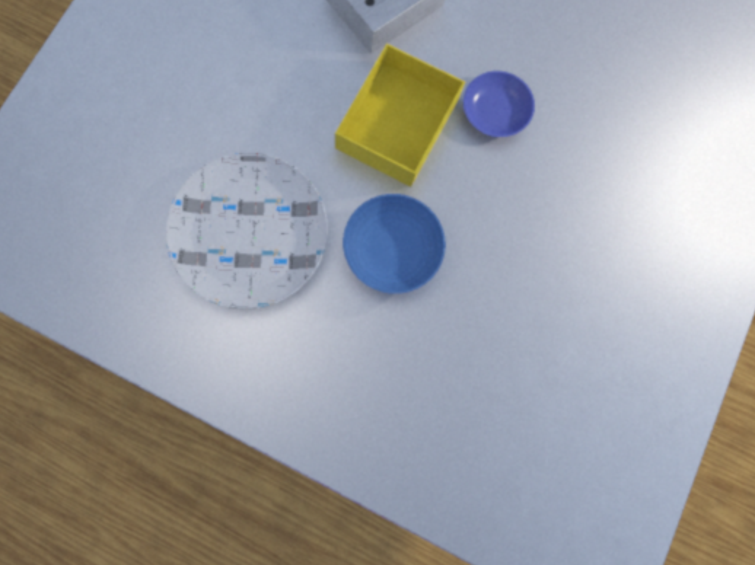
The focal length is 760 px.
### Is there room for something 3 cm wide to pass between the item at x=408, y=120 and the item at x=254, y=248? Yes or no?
yes

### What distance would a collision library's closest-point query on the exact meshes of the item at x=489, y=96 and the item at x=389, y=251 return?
~14 cm

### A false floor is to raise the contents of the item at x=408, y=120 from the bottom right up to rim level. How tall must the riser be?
~5 cm

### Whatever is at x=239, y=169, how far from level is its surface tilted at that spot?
~30 degrees

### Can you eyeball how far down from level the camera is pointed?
~79 degrees

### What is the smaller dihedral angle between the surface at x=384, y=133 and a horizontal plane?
~0 degrees

